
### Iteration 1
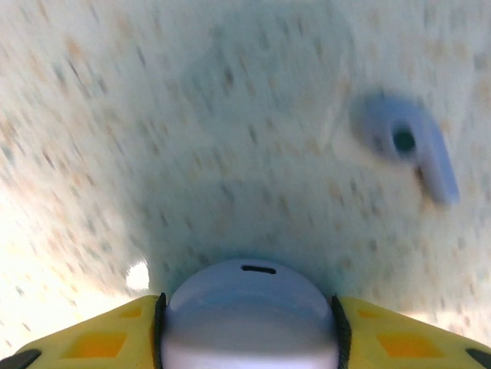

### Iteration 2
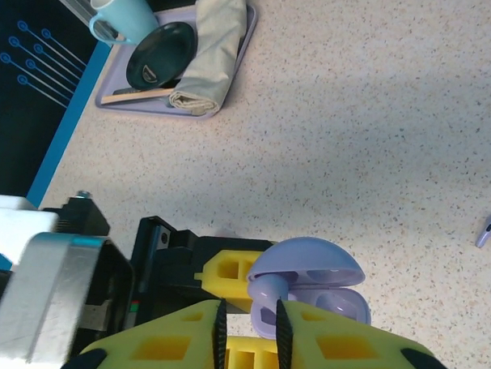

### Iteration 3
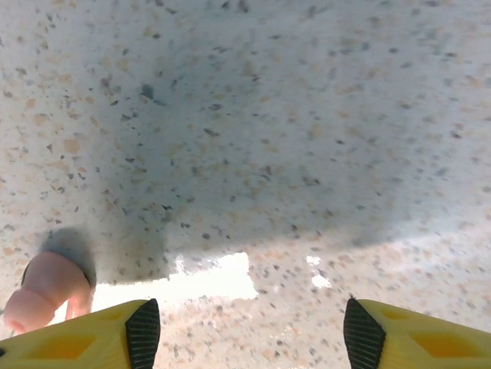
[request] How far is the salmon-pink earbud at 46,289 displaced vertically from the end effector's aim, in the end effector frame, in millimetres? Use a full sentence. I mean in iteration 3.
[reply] In the gripper's frame, the salmon-pink earbud at 46,289 sits relative to its pointing line, up or down, at 8mm up.
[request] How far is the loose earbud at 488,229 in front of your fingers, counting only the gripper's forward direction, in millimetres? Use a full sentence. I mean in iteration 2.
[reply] The forward distance from the fingertips along the gripper's axis to the loose earbud at 488,229 is 174mm.
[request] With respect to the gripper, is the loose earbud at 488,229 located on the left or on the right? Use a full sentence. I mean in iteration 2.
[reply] To grasp the loose earbud at 488,229, the jaws have to slide right.
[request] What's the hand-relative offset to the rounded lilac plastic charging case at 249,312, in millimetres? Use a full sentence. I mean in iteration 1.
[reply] The TCP reaches the rounded lilac plastic charging case at 249,312 after a tool-frame translation of 1mm left, 15mm up and 13mm back.
